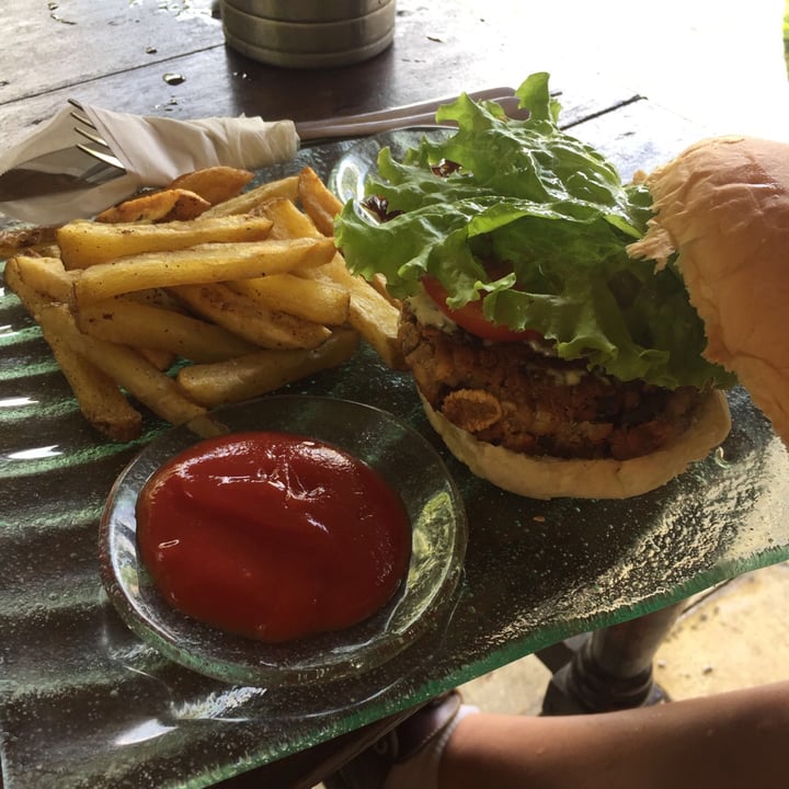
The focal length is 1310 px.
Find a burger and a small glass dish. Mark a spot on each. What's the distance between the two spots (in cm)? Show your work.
Burger: at (569, 297), depth ~ 35.5 cm
Small glass dish: at (323, 648), depth ~ 33.1 cm
Offset across the image ~ 11.2 cm
Depth offset = 35.5 - 33.1 = 2.4 cm
Straight-line distance = sqrt(offset across the image**2 + depth offset**2) = sqrt(11.2**2 + 2.4**2) = 11.5 cm
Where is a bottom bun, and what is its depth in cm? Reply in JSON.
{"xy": [586, 471], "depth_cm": 37.5}
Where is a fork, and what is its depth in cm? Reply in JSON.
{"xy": [328, 124], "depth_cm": 53.2}
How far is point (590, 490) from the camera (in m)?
0.379
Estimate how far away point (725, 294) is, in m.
0.336
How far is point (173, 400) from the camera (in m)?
0.389
